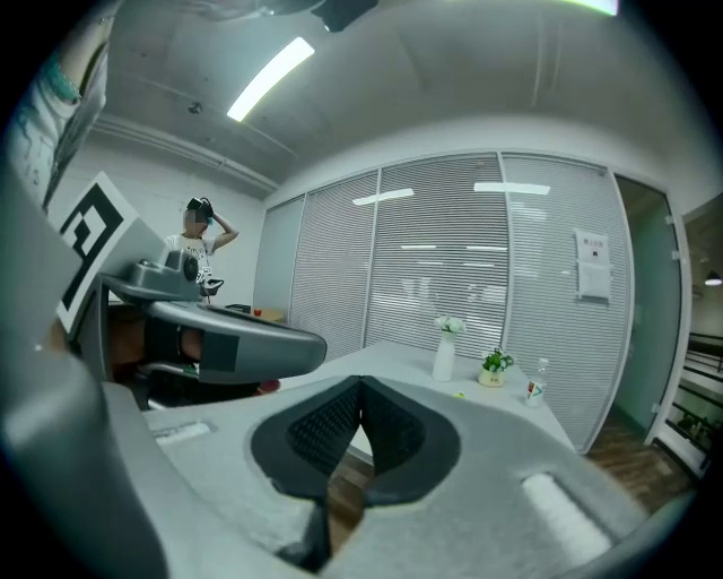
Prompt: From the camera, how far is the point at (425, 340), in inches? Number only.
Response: 49.8

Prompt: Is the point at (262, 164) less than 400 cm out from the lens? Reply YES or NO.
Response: YES

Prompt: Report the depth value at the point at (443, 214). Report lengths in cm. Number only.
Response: 125.2

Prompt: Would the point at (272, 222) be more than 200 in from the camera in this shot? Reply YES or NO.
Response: NO

